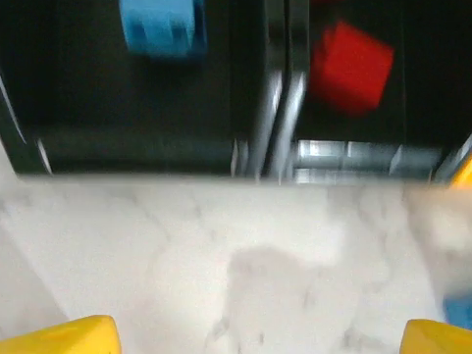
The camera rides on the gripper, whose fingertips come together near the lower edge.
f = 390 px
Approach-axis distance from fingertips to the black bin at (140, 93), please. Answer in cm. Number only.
16.1
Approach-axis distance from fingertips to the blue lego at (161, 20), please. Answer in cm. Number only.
12.9
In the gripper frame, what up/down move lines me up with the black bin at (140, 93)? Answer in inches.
up 1.0
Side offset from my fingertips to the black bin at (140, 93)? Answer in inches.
left 2.8
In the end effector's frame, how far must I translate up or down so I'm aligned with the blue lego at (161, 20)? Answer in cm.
up 6.6
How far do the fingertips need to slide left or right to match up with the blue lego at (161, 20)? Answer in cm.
left 4.7
